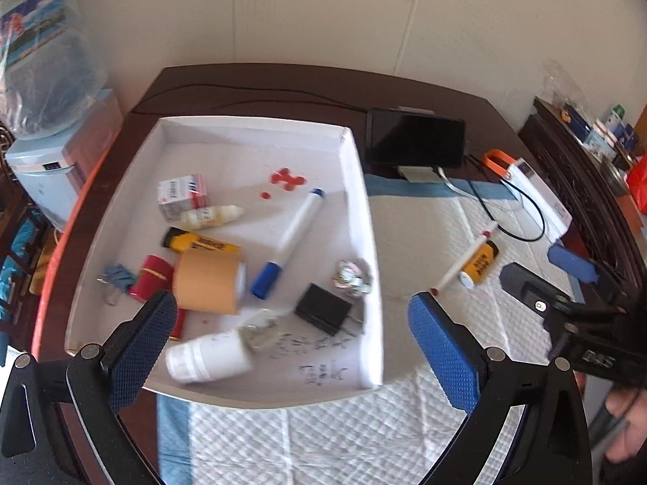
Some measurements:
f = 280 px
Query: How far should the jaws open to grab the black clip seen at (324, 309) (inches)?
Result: 1.6 in
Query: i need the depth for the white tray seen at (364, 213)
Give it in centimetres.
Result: 26.1 cm
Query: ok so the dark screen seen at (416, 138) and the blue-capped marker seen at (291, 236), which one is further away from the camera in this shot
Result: the dark screen
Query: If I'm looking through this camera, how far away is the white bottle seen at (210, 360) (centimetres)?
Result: 17.0 cm
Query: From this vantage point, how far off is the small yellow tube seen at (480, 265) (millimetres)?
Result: 259 mm
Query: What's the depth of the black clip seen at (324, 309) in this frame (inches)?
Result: 8.5 in
